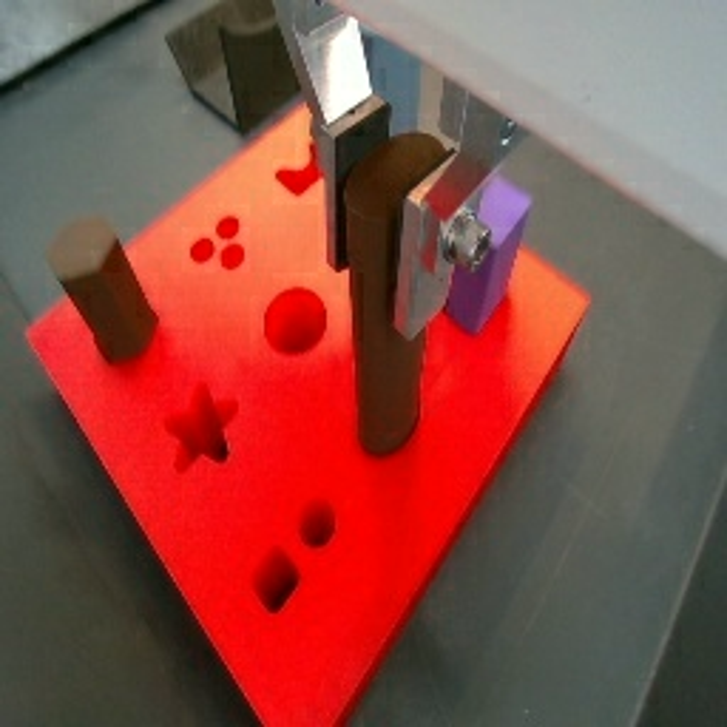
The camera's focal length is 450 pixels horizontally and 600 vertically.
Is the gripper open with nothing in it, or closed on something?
The gripper is closed on a brown peg.

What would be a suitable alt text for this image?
A robot gripper holds a brown peg over a red board with shaped holes.

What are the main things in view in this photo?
Red board with holes, brown pegs, purple block, metal gripper

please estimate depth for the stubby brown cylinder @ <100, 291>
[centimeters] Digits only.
20.9

